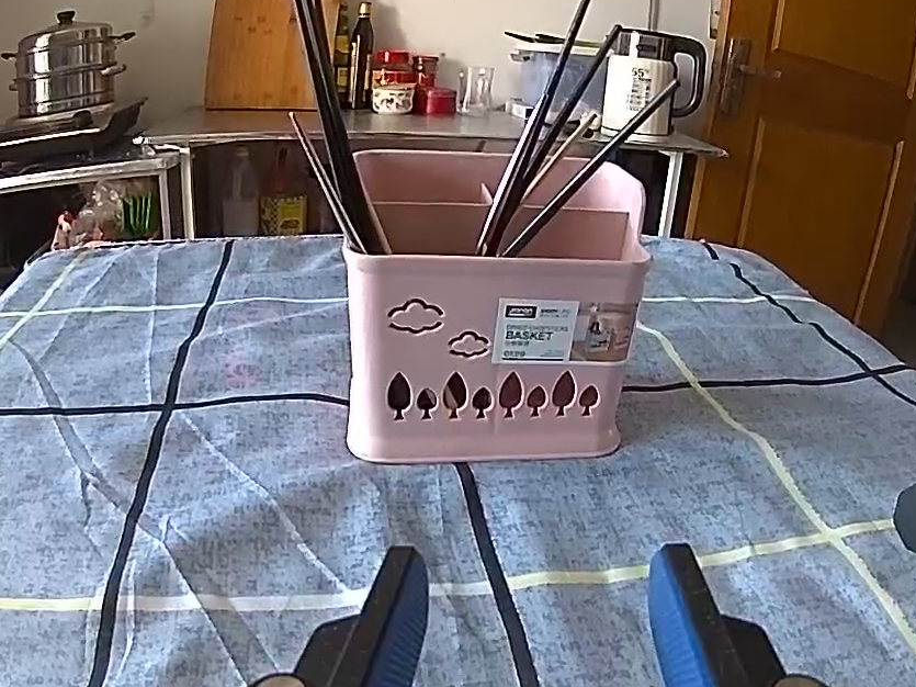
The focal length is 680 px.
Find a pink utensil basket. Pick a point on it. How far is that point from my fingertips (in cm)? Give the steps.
Where the fingertips would meet: at (533, 566), depth ≈ 13.1 cm
Pink utensil basket: at (474, 360), depth ≈ 32.4 cm
Ahead = object depth - fingertip depth = 32.4 - 13.1 = 19.3 cm
Right of the fingertips ≈ -2.8 cm
Down from the fingertips ≈ -4.9 cm
Distance = √(ahead² + right² + down²) = √(19.3² + (-2.8)² + (-4.9)²) = 20.1 cm
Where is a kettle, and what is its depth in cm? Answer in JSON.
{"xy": [644, 57], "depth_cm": 124.7}
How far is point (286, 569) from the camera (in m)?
0.260
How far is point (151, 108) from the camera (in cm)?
136.5
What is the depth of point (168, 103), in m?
1.376
